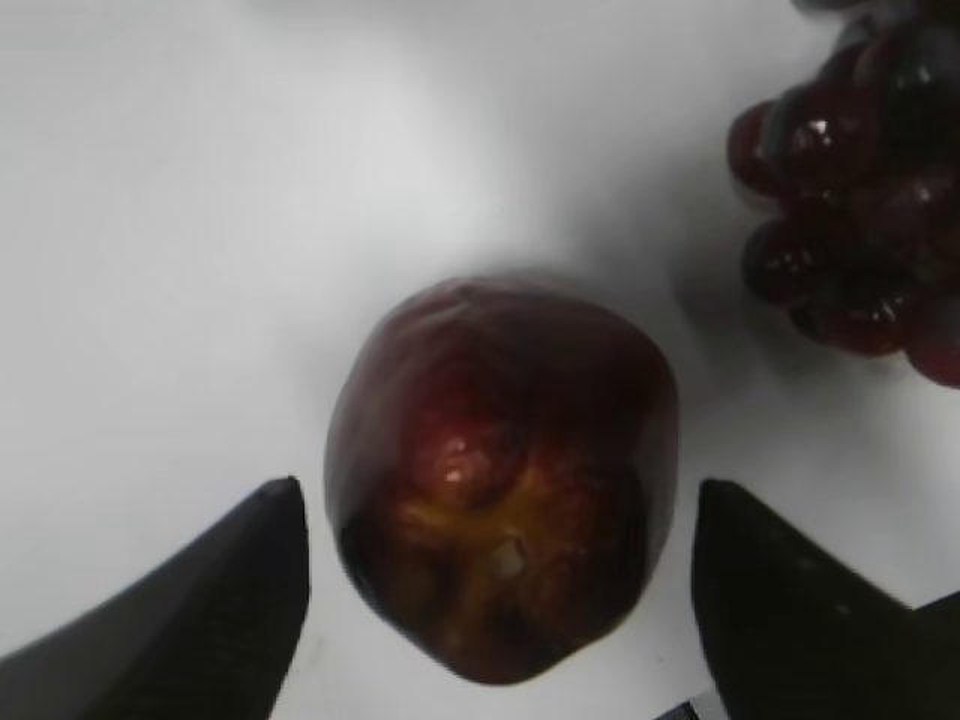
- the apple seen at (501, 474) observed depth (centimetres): 11
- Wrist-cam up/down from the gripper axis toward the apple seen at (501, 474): up
